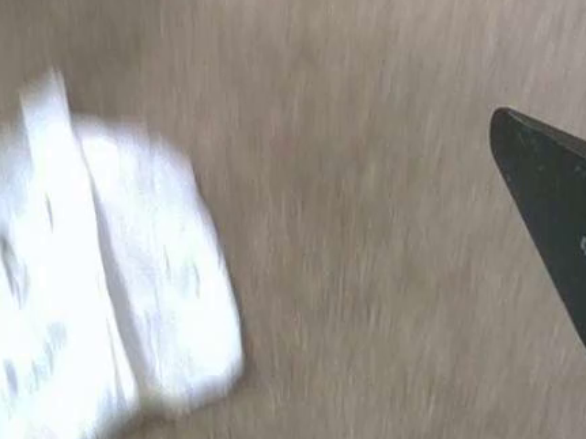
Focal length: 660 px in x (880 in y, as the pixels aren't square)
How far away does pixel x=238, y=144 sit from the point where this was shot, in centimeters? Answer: about 33.2 cm
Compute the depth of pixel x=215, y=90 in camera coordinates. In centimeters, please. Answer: about 34.2 cm
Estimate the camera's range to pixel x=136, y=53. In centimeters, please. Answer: about 34.4 cm
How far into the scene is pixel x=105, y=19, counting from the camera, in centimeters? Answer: about 35.1 cm
